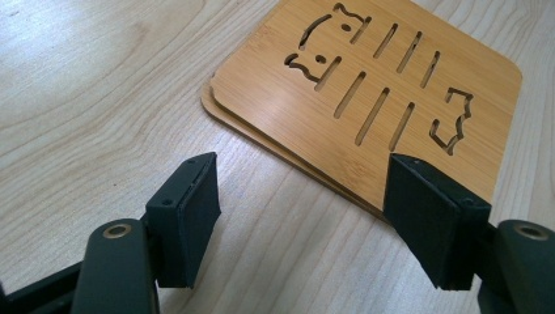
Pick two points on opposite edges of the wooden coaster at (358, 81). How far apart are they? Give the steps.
True size ≈ 14.0 cm
Edge pixels: (262, 25), (497, 171)
Apparent size = √((497 - 262)² + (171 - 25)²) = 277 px
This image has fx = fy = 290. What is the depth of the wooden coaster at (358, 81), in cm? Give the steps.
Depth = focal length × true size / apparent size = 290 × 14.0 / 277 = 14.7 cm
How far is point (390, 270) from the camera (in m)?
0.119
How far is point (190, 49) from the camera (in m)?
0.144
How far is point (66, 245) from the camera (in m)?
0.101
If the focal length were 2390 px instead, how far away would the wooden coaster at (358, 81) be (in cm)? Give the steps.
Depth = focal length × true size / apparent size = 2390 × 14.0 / 277 = 120.8 cm
